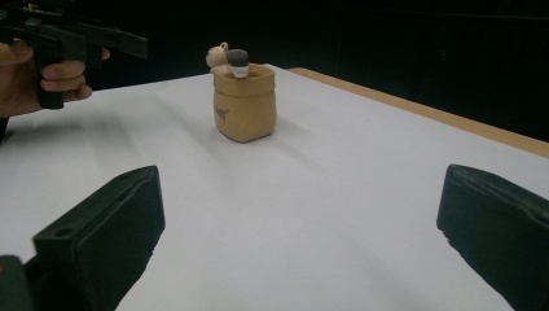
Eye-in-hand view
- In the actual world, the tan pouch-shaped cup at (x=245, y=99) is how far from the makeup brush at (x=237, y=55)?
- 56 mm.
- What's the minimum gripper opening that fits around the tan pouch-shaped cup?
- 73 mm.
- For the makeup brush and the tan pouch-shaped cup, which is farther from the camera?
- The tan pouch-shaped cup.
